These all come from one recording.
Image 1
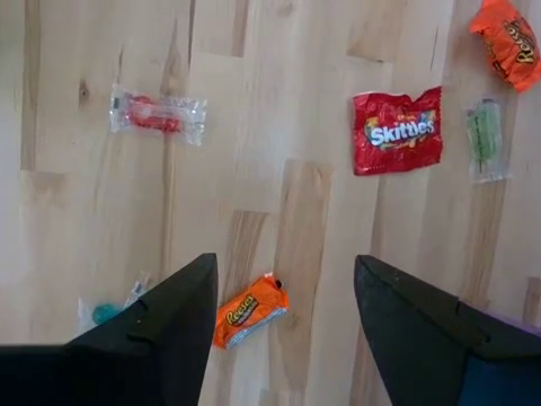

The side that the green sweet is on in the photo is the right.
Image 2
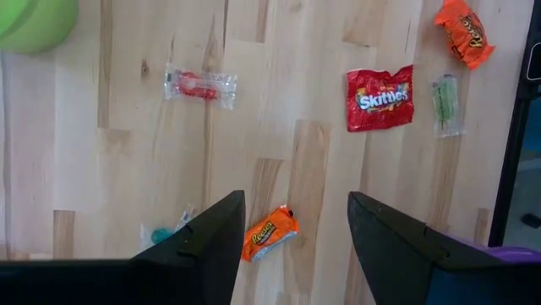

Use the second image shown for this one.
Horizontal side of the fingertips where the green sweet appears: right
